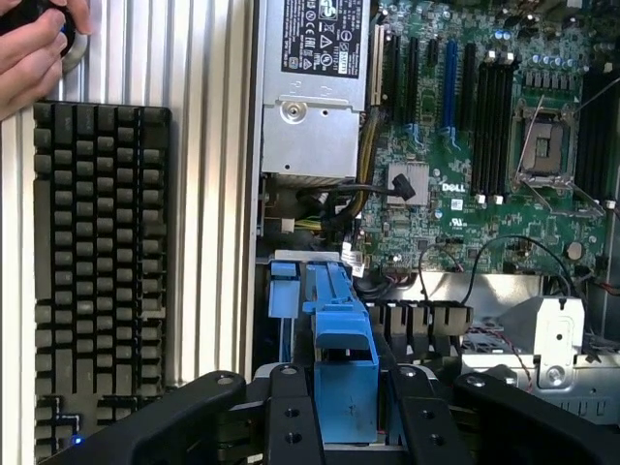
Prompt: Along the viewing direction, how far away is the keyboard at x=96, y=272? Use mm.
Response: 374 millimeters

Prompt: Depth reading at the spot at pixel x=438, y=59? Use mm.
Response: 404 millimeters

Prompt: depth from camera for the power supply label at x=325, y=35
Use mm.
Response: 243 millimeters

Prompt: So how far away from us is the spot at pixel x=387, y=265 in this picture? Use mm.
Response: 414 millimeters

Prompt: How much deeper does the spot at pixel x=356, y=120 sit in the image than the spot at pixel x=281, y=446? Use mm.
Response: 174 millimeters

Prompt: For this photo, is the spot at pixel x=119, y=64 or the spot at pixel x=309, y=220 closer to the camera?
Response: the spot at pixel x=309, y=220

